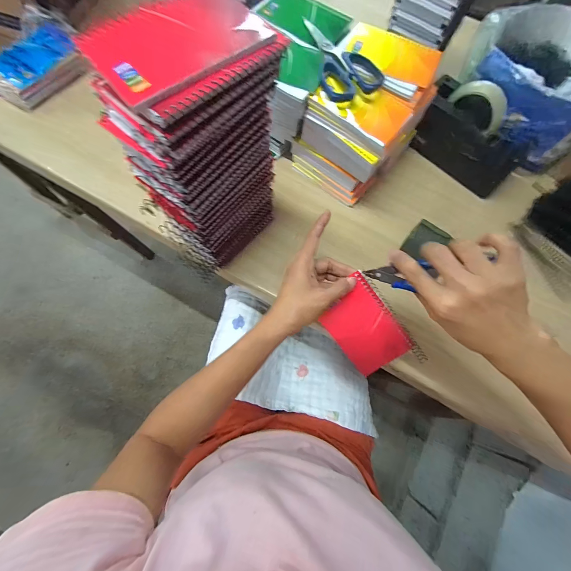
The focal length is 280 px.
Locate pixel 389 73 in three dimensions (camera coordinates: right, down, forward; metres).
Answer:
(0.151, -0.307, 0.409)

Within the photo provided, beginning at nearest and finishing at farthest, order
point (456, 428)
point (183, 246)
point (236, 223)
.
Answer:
1. point (183, 246)
2. point (236, 223)
3. point (456, 428)

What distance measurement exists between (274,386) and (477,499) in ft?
2.582

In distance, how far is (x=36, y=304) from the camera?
53.97 inches

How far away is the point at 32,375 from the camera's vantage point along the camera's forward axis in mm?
1218

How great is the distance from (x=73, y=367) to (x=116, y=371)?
0.174 m

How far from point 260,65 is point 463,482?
1.193 m

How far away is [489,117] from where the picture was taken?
46.7cm

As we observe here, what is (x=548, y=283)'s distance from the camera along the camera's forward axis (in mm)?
490

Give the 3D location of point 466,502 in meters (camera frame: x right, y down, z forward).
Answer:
(0.555, 0.666, 0.865)

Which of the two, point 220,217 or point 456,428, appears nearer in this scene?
point 220,217

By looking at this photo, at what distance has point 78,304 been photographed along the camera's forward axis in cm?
139.4

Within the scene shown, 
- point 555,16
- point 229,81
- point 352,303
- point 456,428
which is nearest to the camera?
point 229,81

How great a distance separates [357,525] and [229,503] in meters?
0.101

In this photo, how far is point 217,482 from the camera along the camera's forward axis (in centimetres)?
24.7

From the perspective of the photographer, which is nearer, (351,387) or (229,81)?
(229,81)

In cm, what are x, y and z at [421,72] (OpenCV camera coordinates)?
(19.7, -31.0, 41.1)

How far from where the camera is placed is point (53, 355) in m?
1.265

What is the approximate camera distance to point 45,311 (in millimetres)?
1342

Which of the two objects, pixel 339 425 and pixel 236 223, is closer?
pixel 236 223

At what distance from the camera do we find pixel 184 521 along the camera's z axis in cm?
20.9

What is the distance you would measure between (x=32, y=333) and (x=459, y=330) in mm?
1677

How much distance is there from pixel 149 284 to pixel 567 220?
1573 mm
